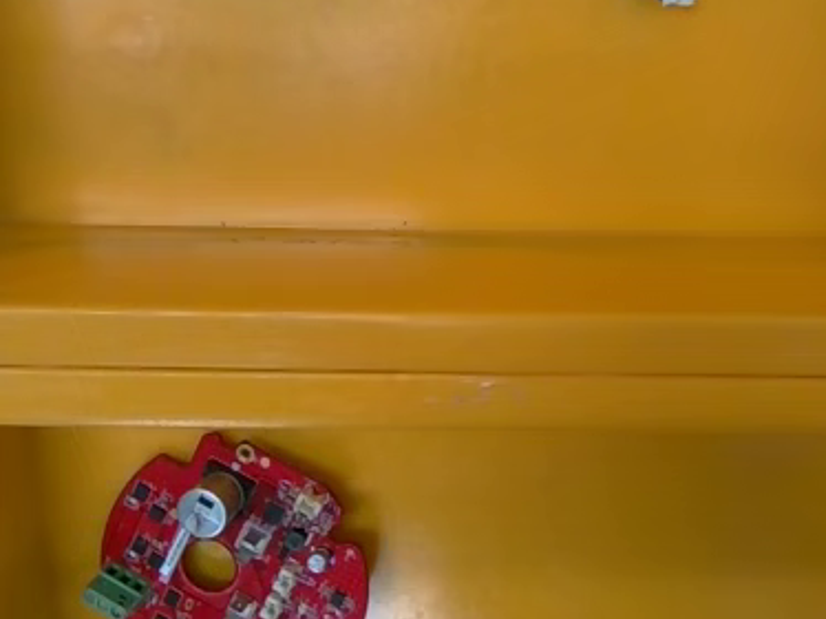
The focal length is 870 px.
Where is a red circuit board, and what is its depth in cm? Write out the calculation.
Position in the image: (281, 520)
Opposite edges: (103, 534), (367, 577)
Size in the image = √((367 − 103)² + (577 − 534)²) = 267 px
Actual size ≈ 9.0 cm
Distance = focal length × actual size / size in the image = 870 × 9.0 / 267 = 29.3 cm
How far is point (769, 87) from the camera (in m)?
0.255
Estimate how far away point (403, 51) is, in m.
0.249
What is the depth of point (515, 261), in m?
0.245
